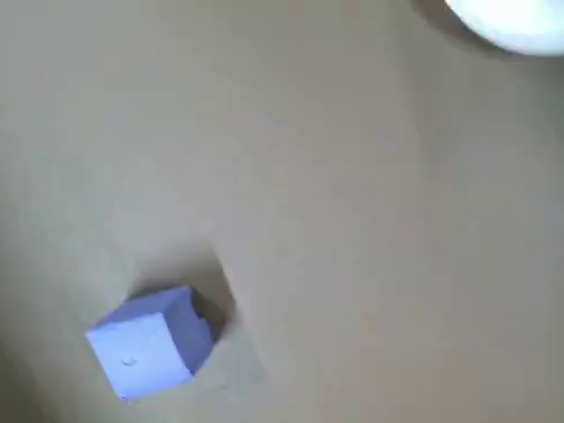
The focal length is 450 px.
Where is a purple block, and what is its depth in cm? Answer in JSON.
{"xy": [151, 344], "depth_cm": 30.6}
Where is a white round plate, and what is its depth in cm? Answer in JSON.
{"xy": [533, 28], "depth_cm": 29.5}
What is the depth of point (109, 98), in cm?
31.7
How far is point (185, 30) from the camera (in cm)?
30.4
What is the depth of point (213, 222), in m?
0.346
